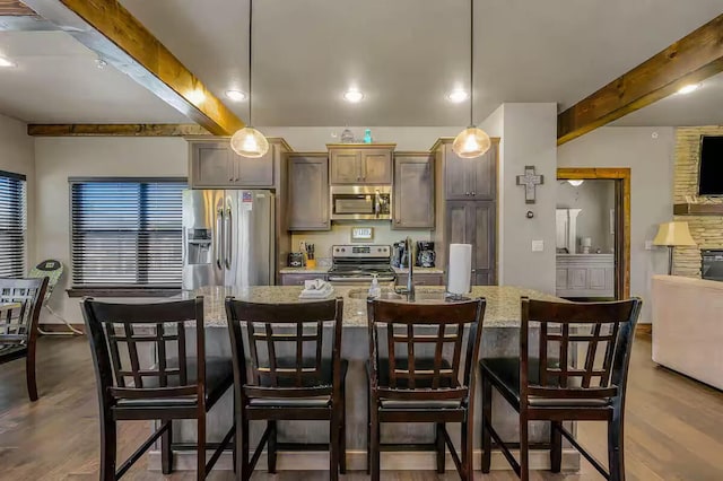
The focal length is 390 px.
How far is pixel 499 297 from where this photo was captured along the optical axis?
95.8 inches

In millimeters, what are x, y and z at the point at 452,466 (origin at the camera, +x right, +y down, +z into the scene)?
(491, 1223, 2105)

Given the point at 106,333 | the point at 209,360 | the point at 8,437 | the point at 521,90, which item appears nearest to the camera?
the point at 106,333

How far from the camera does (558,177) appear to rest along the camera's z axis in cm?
506

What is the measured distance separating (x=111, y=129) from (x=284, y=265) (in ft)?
9.33

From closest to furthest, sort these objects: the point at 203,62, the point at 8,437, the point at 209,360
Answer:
the point at 209,360
the point at 8,437
the point at 203,62

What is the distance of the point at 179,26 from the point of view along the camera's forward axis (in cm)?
266

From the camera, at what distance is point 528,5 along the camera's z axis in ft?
7.95

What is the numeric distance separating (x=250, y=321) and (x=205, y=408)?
1.53ft

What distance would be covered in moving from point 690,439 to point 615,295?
3224mm

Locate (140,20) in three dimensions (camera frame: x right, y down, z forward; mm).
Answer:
(-1462, -1455, 2582)

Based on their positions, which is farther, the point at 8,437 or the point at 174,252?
the point at 174,252

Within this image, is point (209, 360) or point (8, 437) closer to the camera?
point (209, 360)

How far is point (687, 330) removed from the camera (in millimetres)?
3396

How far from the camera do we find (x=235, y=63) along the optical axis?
3203 mm

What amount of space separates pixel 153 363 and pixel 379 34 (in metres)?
2.57

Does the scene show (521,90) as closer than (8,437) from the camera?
No

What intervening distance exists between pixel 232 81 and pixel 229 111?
33.0 inches

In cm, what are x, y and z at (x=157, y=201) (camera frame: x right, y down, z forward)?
(-264, -50, 505)

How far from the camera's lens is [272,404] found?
1.63m

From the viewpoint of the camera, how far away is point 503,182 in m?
4.17

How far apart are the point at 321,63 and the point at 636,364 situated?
4.11 meters

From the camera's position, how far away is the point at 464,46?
9.61 feet
